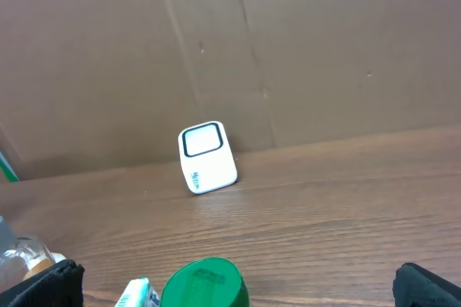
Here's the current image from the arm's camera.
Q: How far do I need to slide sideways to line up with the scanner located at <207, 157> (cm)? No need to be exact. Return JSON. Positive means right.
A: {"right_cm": -7}
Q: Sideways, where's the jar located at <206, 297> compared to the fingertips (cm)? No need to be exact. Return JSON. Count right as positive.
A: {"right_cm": -3}
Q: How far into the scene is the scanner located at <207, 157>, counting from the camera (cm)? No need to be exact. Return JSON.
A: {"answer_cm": 54}
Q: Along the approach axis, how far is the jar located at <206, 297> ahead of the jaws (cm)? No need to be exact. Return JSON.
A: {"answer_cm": 9}
